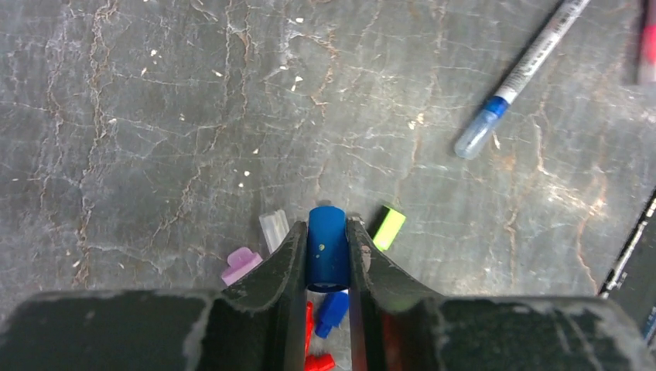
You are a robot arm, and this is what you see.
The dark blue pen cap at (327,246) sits 3 cm from the gripper's fingertips.
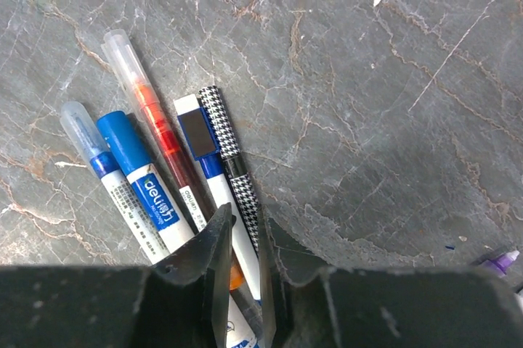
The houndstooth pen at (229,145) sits 3 cm from the gripper's fingertips.
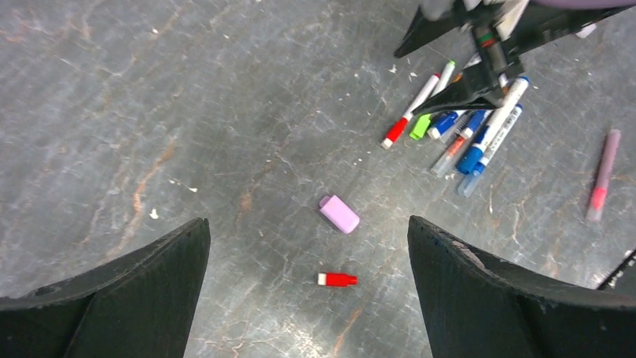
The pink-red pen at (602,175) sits 44 cm from the gripper's fingertips.
